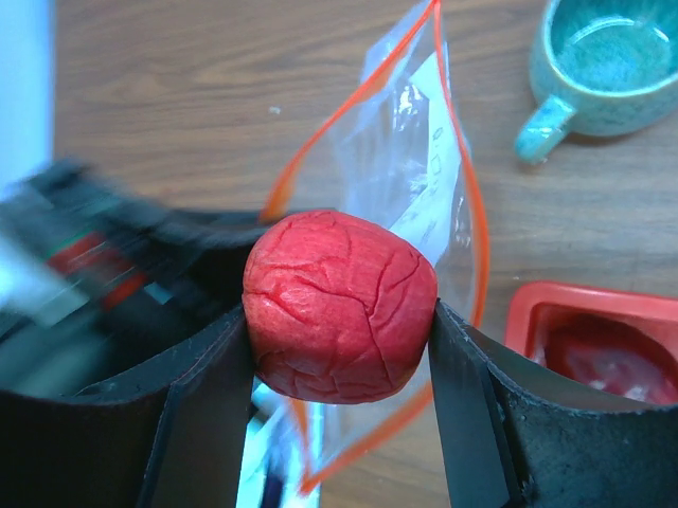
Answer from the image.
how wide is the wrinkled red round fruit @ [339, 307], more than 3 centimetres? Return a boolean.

true

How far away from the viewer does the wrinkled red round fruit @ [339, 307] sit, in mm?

121 millimetres

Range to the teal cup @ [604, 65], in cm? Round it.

31 centimetres

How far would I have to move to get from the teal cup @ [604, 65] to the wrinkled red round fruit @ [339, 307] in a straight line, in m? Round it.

0.31 metres

